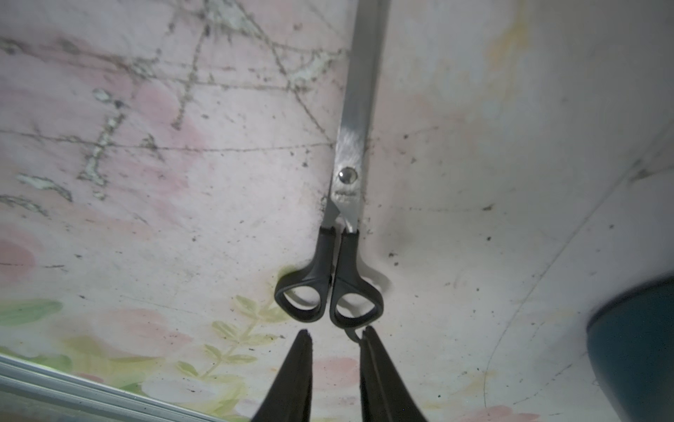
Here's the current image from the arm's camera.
(1) how far is the scissors at (345, 197) away from the gripper tips
I need it in inches. No need to be exact.
Solution: about 2 in
